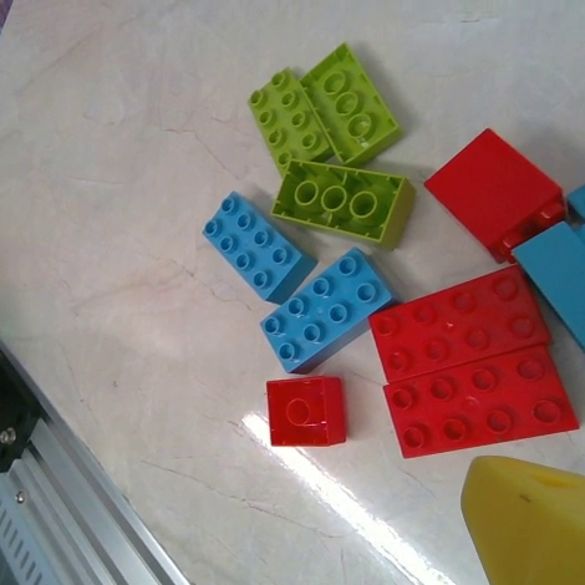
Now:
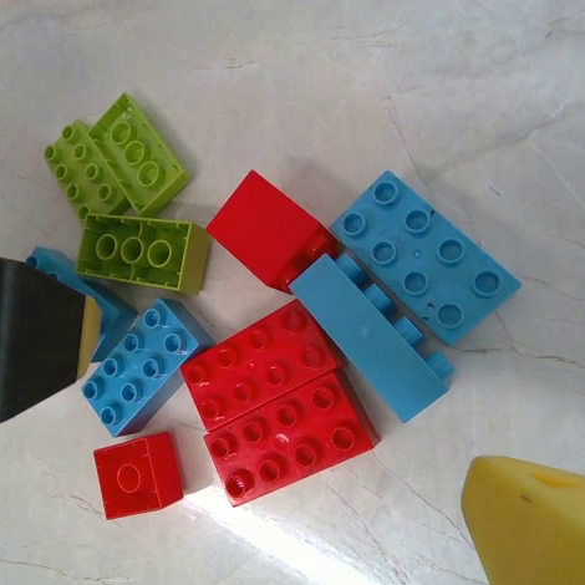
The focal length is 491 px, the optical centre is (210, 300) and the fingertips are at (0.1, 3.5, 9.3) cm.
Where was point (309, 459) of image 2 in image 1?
[501, 427]
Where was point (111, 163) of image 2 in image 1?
[319, 112]
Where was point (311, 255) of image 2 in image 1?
[543, 223]
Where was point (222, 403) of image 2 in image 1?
[409, 358]
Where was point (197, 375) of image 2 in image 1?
[386, 327]
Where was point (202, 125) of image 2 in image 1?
[423, 80]
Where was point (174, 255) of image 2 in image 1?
[380, 208]
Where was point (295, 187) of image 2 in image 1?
[529, 151]
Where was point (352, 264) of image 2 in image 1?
out of view
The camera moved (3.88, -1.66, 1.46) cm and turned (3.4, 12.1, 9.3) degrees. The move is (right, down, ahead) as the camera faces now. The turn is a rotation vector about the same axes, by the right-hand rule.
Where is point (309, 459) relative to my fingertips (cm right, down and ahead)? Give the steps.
Same point in image 1: (501, 427)
Lens distortion: small
With the camera's turn undone = (501, 427) rotated by (-3.4, -12.1, -9.3) degrees = (395, 408)
Parallax in x = 395 − 309 = 86 px
Pixels from centre = 395 − 210 = 185 px
Depth = (focal length × move right − pixels from centre × move ahead) ÷ parallax = (491 × 3.88 − 185 × 1.46) ÷ 86 = (1905.08 − 270.1) ÷ 86 = 1634.98 ÷ 86 = 19.0 cm
Right of the camera = (x − centre x) × depth ÷ focal length = (309 − 210) × 19.0 ÷ 491 = 3.8 cm
Down from the camera = (y − centre y) × depth ÷ focal length = (459 − 300) × 19.0 ÷ 491 = 6.2 cm
From the fingertips = (right, down, depth) − fingertips = (3.8, 6.2, 19.0) − (0.1, 3.5, 9.3) = (3.7, 2.7, 9.7) cm
If I closed now, would that point be between the fingertips? no
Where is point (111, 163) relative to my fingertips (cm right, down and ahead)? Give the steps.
Same point in image 1: (319, 112)
Lens distortion: small
With the camera's turn undone = (319, 112) rotated by (-3.4, -12.1, -9.3) degrees = (185, 141)
Parallax in x = 185 − 111 = 74 px
Pixels from centre = 185 − 210 = -25 px
Depth = (focal length × move right − pixels from centre × move ahead) ÷ parallax = (491 × 3.88 − (-25) × 1.46) ÷ 74 = (1905.08 − (-36.5)) ÷ 74 = 1941.58 ÷ 74 = 26.2 cm
Right of the camera = (x − centre x) × depth ÷ focal length = (111 − 210) × 26.2 ÷ 491 = -5.3 cm
Down from the camera = (y − centre y) × depth ÷ focal length = (163 − 300) × 26.2 ÷ 491 = -7.3 cm
From the fingertips = (right, down, depth) − fingertips = (-5.3, -7.3, 26.2) − (0.1, 3.5, 9.3) = (-5.4, -10.8, 16.9) cm
If I closed now, would that point be between the fingertips? no
